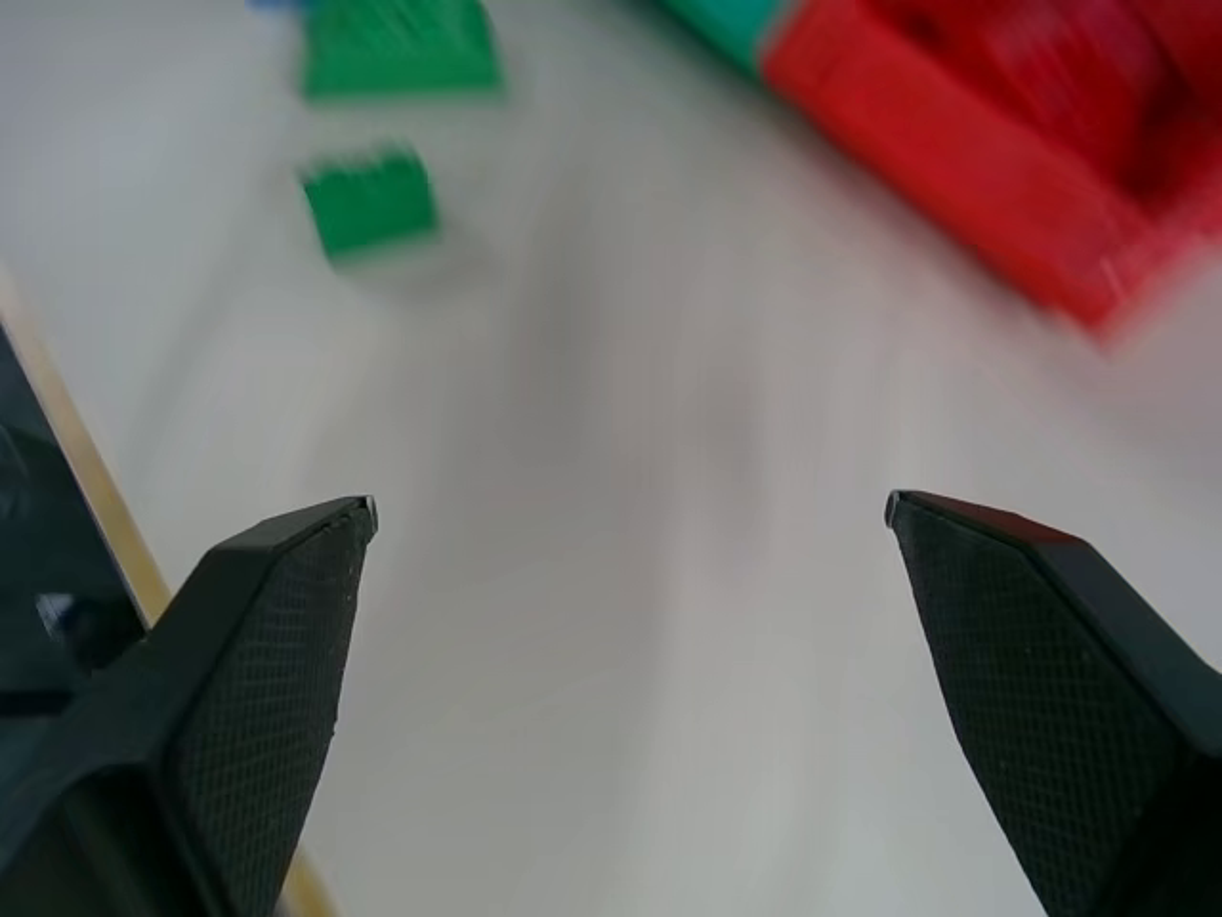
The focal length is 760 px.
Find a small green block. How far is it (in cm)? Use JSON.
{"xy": [371, 201], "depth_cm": 18.9}
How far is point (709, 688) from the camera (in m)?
0.154
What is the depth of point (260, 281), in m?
0.201
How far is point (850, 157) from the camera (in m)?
0.231
